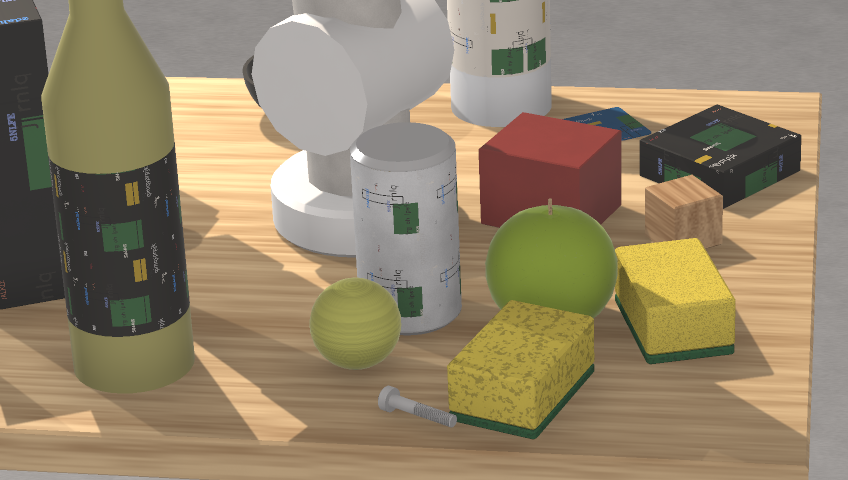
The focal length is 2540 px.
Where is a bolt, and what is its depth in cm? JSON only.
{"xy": [395, 401], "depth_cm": 152.2}
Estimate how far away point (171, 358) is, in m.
1.565
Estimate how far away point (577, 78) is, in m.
3.516
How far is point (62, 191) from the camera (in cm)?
151.3
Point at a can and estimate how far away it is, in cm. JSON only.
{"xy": [409, 220], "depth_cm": 157.1}
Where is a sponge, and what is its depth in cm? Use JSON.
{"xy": [521, 369], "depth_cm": 149.2}
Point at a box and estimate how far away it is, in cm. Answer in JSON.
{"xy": [722, 153], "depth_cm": 176.5}
